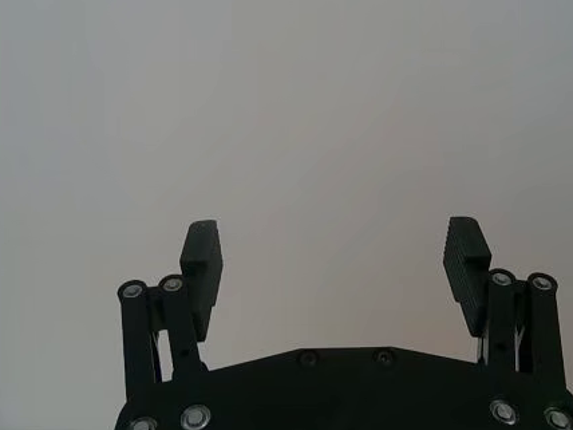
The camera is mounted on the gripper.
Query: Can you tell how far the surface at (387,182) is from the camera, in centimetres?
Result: 46 centimetres
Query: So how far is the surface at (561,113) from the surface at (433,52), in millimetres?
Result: 122 millimetres
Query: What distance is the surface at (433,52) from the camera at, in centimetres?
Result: 43 centimetres
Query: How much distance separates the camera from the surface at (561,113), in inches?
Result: 17 inches
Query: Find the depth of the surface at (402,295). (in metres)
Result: 0.47 metres
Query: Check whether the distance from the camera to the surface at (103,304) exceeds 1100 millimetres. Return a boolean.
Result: False
